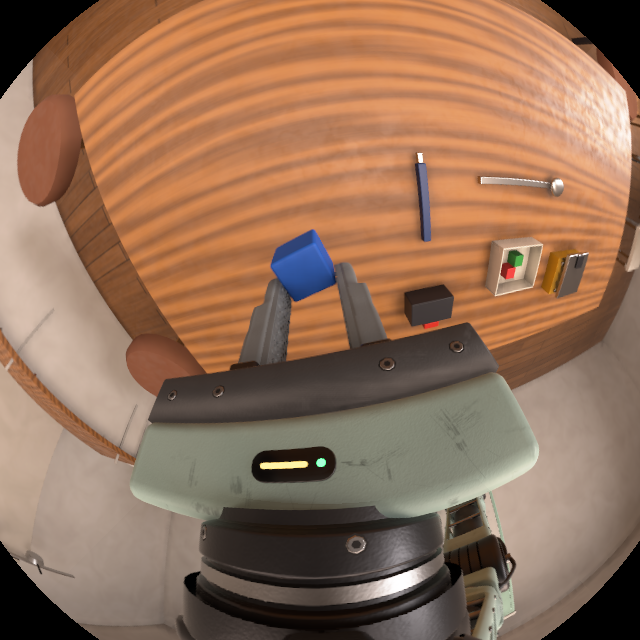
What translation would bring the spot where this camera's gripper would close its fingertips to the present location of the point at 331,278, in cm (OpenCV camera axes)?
(1.2, 0.0, -1.5)

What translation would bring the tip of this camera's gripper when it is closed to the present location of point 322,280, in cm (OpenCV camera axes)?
(0.7, 0.1, -1.5)

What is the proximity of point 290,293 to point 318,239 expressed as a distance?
0.125ft

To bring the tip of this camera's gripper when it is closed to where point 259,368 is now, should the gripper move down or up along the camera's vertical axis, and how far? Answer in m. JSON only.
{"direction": "down", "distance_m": 0.039}

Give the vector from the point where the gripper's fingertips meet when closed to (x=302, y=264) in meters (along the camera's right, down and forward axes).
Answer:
(-0.005, -0.007, -0.021)

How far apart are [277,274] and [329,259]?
3.7 centimetres

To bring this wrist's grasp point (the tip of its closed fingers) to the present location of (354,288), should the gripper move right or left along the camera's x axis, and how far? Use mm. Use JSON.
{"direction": "right", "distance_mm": 22}

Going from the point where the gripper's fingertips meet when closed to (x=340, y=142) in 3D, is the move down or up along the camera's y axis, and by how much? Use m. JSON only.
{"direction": "up", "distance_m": 0.261}

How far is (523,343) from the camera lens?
6.008 ft

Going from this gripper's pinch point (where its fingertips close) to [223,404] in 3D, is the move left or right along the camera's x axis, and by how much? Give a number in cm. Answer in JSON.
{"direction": "left", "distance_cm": 2.3}

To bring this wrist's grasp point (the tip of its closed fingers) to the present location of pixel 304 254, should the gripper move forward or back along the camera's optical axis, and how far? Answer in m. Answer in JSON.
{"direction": "back", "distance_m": 0.025}

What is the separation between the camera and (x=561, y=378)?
2.169 meters

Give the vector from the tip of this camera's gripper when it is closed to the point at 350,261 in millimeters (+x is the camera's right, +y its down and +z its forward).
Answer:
(64, -89, 288)

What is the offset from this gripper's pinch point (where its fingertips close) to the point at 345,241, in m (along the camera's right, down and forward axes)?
(0.052, -0.121, 0.262)

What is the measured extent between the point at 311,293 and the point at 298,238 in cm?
3.7

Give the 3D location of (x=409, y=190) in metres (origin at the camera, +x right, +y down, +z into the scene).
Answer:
(0.159, -0.230, 0.351)

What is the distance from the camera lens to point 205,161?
30.1 cm

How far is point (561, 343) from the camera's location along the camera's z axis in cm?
193.7

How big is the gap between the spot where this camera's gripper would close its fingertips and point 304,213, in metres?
0.279

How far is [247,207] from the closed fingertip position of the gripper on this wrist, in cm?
29.9
